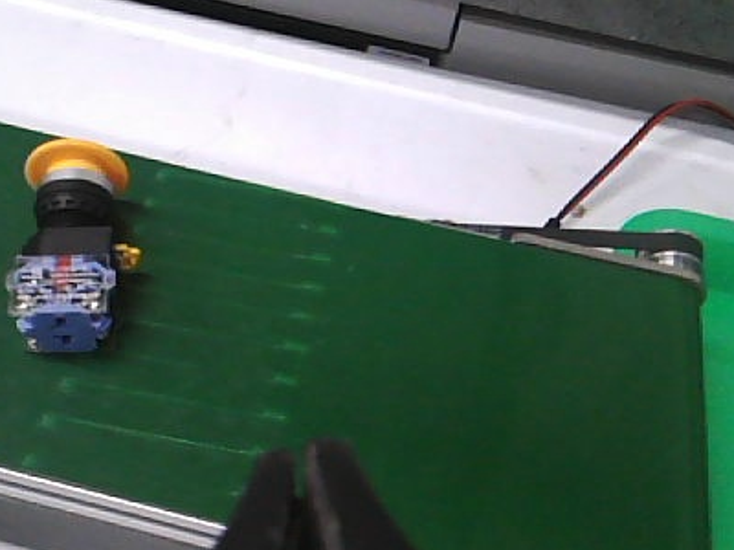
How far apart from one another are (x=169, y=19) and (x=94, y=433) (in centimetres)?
31.4

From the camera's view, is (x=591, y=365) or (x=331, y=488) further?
(x=591, y=365)

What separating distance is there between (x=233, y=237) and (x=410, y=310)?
0.246ft

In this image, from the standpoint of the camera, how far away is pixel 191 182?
1.208ft

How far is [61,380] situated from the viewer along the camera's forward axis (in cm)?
30.5

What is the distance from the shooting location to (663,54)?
20.14 inches

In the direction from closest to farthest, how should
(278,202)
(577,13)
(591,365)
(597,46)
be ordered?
(591,365)
(278,202)
(577,13)
(597,46)

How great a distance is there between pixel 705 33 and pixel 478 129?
0.122 meters

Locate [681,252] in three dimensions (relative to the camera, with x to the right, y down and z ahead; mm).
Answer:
(128, -9, 382)

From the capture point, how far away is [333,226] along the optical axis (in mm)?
366

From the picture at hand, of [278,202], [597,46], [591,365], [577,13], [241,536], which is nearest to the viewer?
[241,536]

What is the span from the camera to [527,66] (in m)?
0.534

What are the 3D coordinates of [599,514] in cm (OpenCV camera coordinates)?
(7.6, 7.9, 30.6)

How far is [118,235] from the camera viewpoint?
0.346 meters

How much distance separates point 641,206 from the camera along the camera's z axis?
49.3cm

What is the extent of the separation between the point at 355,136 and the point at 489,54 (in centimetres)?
10.2

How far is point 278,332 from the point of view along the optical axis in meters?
0.331

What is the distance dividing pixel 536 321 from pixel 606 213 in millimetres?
156

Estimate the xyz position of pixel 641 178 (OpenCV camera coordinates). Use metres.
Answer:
(0.148, -0.052, 0.505)

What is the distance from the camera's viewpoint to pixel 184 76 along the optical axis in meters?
0.504

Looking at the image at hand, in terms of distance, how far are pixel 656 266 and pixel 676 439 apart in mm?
77

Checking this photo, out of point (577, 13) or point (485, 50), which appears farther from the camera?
point (485, 50)

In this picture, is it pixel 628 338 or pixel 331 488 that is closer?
pixel 331 488
